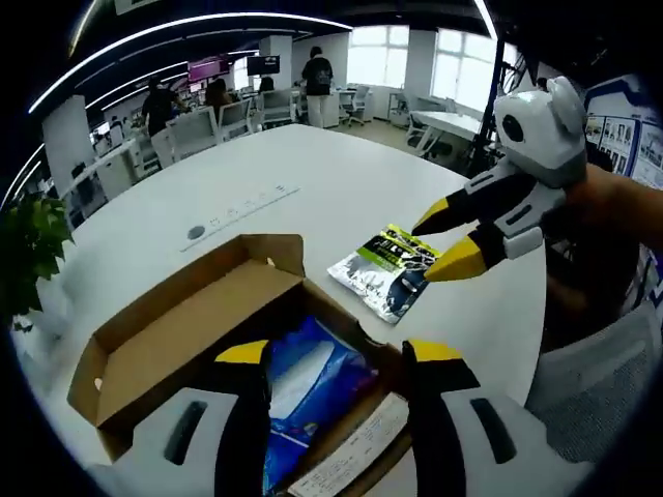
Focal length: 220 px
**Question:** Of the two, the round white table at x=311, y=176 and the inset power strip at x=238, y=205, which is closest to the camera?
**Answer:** inset power strip

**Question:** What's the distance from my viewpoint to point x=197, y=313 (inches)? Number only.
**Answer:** 7.6

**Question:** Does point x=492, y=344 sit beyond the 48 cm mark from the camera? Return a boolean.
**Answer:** false

